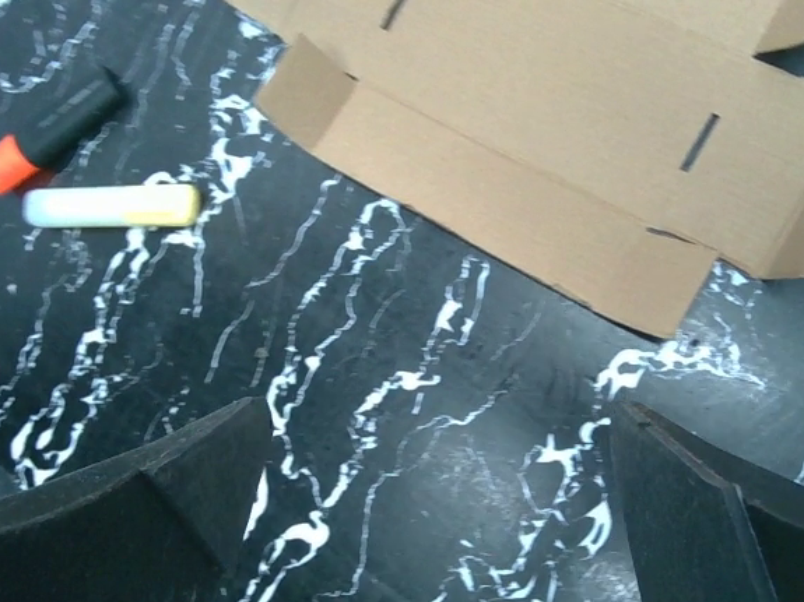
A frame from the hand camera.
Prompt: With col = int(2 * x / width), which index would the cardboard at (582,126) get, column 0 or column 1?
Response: column 1

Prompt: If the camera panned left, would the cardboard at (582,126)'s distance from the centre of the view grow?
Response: yes

